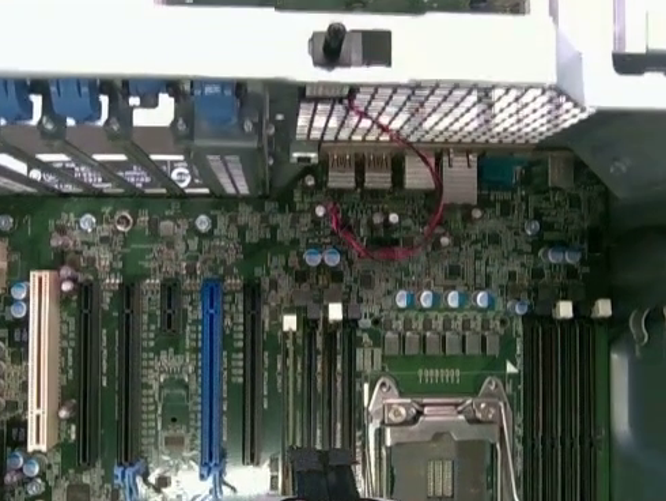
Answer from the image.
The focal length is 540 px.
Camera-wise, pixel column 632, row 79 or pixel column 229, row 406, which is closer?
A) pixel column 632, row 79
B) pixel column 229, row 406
A)
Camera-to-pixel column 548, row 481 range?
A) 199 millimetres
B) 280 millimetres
B)
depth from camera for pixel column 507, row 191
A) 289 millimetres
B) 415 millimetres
A)
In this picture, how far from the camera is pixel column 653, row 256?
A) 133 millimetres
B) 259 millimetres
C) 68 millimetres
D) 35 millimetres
B)
